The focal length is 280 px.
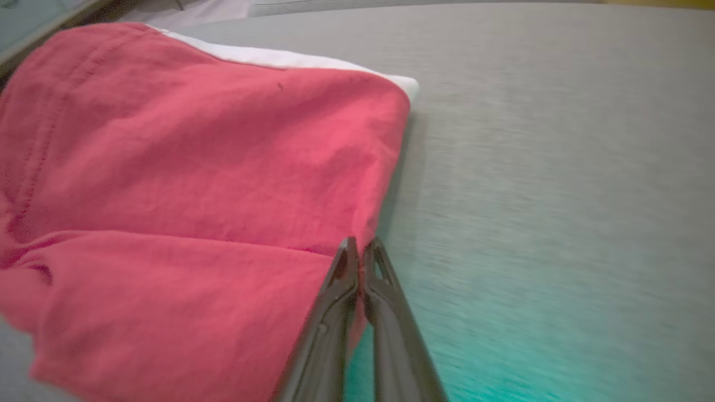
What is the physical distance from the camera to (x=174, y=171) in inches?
5.40

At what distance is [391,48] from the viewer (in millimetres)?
197

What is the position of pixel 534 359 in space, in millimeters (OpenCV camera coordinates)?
(56, 43, 85)

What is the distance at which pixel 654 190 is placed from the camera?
10.5 centimetres

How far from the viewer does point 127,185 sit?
135mm

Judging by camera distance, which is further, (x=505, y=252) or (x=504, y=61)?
(x=504, y=61)

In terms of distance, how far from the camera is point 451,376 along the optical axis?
0.286 ft

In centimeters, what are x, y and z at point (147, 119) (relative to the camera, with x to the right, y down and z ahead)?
(-11.6, -5.8, 14.8)

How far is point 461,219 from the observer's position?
0.112 meters

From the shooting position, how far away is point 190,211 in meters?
0.130

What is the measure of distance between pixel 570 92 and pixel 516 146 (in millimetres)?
52

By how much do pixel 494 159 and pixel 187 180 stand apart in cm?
14.8

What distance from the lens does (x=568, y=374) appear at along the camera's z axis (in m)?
0.081

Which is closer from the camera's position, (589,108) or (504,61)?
(589,108)

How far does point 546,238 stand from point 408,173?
6.2 centimetres

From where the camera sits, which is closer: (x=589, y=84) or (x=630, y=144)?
(x=630, y=144)

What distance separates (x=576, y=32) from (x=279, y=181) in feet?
0.712

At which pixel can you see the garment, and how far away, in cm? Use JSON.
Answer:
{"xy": [195, 167], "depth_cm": 13.8}
